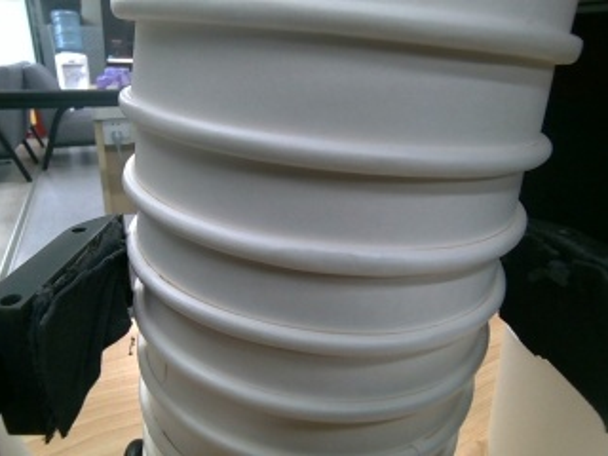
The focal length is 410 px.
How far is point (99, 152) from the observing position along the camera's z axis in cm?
135.4

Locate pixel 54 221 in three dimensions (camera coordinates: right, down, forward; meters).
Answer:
(-1.383, -0.037, 2.170)

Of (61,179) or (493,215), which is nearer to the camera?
(493,215)

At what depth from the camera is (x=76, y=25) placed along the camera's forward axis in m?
3.714

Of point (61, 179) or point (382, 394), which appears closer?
point (382, 394)

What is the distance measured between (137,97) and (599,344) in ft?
0.287

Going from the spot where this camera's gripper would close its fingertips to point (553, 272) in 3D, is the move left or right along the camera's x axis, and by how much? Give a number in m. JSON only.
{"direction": "right", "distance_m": 0.047}

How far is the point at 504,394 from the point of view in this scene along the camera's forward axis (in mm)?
265

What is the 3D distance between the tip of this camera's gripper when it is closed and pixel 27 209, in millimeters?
2723

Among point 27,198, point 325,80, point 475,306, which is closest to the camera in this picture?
point 325,80

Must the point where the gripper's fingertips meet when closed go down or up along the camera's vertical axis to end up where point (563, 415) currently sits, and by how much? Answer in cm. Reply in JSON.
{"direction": "down", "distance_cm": 9.4}

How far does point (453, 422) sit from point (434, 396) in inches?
0.63

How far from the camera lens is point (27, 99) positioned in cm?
87.3

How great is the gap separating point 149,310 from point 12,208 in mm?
2830

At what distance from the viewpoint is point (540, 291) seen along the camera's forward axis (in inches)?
3.35

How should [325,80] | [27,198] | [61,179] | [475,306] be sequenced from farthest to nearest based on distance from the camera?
[61,179] → [27,198] → [475,306] → [325,80]

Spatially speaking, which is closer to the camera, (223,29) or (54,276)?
(223,29)

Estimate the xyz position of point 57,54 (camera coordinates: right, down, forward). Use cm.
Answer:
(-244.6, -173.0, 388.8)

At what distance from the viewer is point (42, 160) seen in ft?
10.049

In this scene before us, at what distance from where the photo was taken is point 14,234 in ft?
6.523

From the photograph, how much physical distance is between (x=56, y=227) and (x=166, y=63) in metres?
2.435

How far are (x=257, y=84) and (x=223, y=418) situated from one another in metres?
0.051

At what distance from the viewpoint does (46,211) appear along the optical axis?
7.519 feet

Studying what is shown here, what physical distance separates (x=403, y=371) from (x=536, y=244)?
0.043 meters

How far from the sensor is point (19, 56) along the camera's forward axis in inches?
147.78

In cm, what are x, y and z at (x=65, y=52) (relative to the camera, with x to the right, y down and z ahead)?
(-234.4, -173.0, 385.2)

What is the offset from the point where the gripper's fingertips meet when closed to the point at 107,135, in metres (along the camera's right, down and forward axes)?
(-0.665, -0.319, 1.226)
